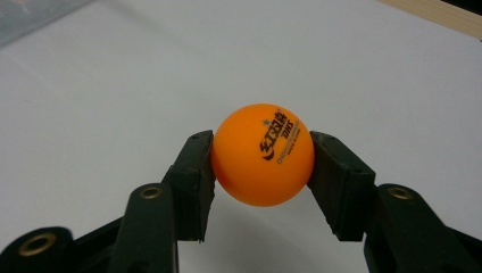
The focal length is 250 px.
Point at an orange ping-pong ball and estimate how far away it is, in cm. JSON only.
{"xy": [262, 155], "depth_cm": 7.6}
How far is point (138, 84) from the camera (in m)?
0.198
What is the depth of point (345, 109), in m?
0.192
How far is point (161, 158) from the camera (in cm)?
16.7
